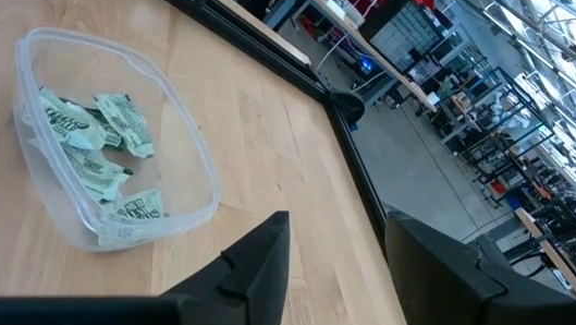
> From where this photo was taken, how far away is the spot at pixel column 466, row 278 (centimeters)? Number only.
6.3
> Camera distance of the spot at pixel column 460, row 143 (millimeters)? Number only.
4898
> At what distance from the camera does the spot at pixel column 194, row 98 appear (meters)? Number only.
0.366
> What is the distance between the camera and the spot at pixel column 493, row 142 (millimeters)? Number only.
4690
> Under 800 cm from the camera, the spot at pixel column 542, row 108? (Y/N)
Y
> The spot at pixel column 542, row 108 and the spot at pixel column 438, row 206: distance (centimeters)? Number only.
212.8
